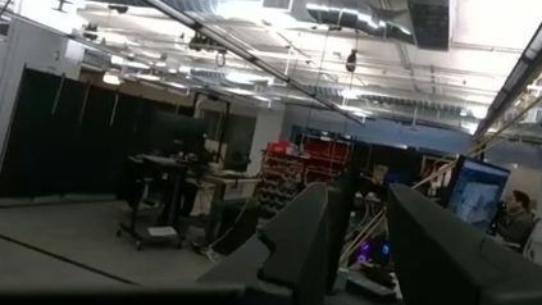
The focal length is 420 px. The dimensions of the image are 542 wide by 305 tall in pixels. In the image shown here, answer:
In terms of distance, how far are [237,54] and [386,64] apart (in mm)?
1900

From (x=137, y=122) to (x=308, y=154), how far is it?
249.0cm

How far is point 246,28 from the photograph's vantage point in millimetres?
5174

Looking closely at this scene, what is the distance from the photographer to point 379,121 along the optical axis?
534.3cm

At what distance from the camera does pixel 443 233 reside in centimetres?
7.2

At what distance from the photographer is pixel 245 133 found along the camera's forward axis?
563.5 centimetres

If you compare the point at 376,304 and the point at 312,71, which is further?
the point at 312,71

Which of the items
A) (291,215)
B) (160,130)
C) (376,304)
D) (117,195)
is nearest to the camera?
(291,215)

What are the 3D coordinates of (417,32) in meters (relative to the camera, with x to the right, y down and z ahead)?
(1.313, -1.077, 3.546)

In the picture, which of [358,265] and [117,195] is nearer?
[358,265]

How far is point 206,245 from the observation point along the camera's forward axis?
4625 millimetres

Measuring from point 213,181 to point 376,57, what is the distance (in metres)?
2.513

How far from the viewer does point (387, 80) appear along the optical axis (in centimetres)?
528.6

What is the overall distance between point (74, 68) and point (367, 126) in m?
3.869

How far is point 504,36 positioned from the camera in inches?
148.87

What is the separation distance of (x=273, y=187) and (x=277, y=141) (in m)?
0.681

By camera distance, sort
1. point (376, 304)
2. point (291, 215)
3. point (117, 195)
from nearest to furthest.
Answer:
1. point (291, 215)
2. point (376, 304)
3. point (117, 195)

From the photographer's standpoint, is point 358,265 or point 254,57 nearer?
point 358,265

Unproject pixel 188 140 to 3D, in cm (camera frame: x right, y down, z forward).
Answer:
(-89.2, -14.3, 475.4)

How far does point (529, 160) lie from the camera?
487.7 cm

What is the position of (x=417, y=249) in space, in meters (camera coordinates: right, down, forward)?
(0.028, 0.018, 0.077)

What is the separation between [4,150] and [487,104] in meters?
5.777

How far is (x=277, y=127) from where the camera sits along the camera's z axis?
5655mm
